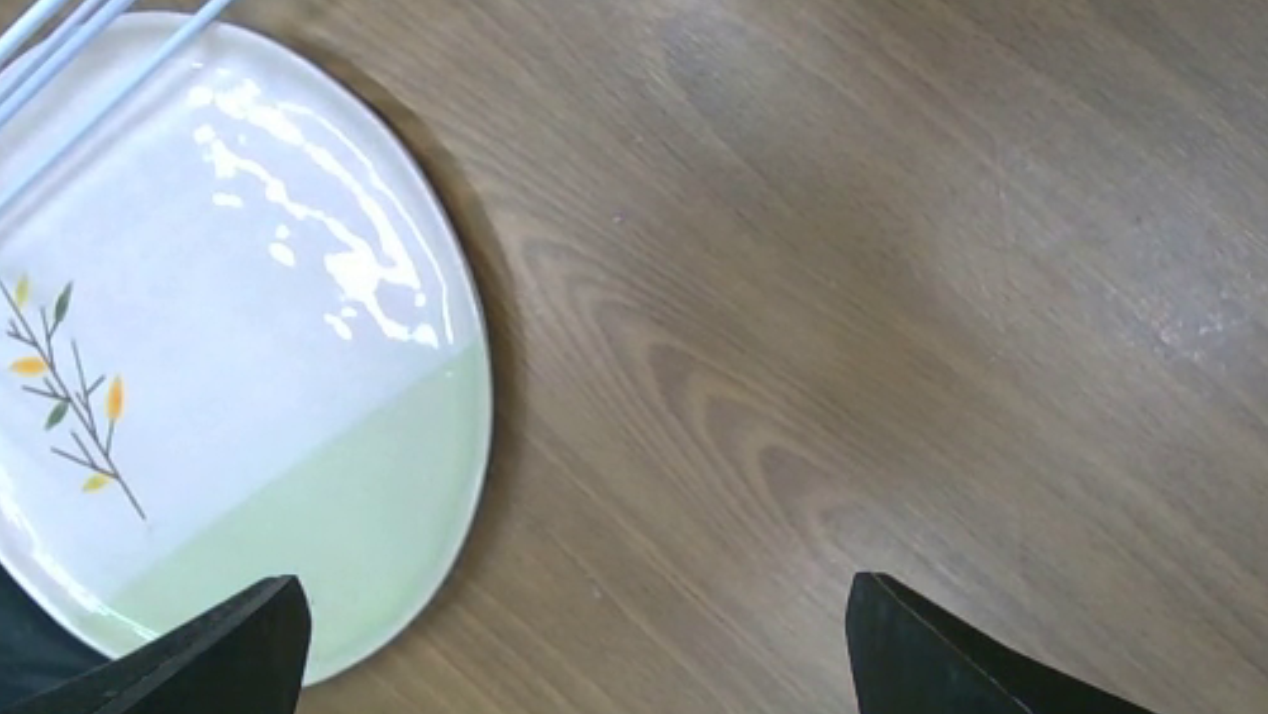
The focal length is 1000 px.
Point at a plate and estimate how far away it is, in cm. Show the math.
Pixel: (208, 375)
Edge pixels: (53, 168), (412, 616)
Span in pixels = sqrt((412 - 53)^2 + (616 - 168)^2) = 574 px
Actual span ≈ 18.1 cm
Depth = focal length * actual span / span in pixels = 1000 * 18.1 / 574 = 31.5 cm
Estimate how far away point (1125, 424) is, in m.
0.25
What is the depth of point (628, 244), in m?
0.27
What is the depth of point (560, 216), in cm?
27.7
